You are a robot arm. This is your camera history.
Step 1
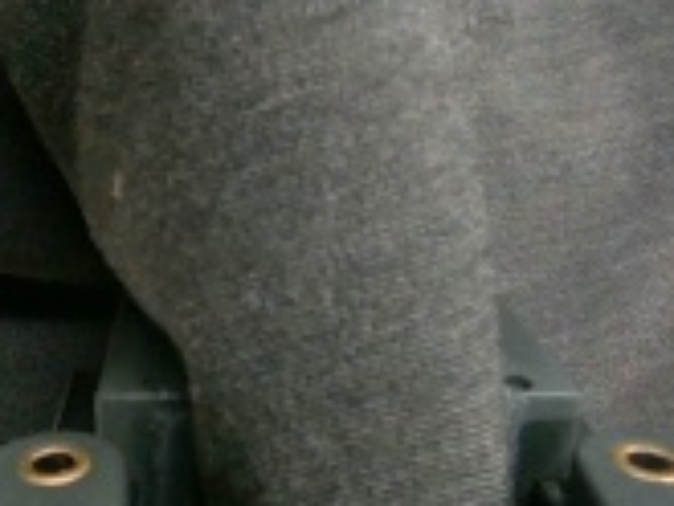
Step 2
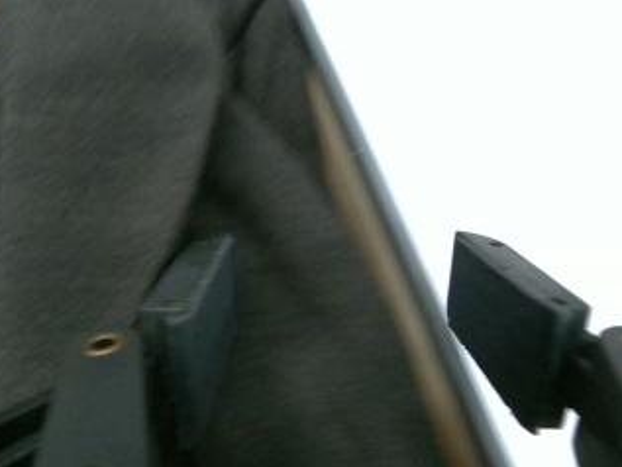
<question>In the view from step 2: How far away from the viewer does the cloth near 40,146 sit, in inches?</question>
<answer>4.3 inches.</answer>
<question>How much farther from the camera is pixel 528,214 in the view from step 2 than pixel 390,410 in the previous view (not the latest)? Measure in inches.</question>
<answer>5.8 inches.</answer>
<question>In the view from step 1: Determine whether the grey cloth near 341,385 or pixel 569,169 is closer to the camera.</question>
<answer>The grey cloth near 341,385.</answer>
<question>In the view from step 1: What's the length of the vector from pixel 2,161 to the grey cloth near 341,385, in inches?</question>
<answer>1.9 inches.</answer>
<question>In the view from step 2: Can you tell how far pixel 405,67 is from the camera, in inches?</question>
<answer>9.4 inches.</answer>
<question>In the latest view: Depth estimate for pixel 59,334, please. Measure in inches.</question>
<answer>4.0 inches.</answer>
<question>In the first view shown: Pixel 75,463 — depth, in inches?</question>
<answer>2.8 inches.</answer>
